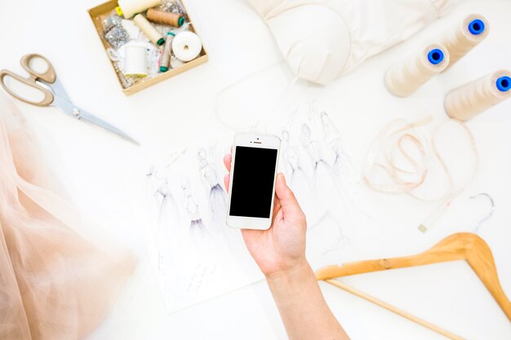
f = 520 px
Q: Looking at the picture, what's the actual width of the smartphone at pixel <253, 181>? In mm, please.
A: 58
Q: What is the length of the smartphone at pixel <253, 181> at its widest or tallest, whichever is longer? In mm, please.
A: 125
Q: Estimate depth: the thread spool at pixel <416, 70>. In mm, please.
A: 685
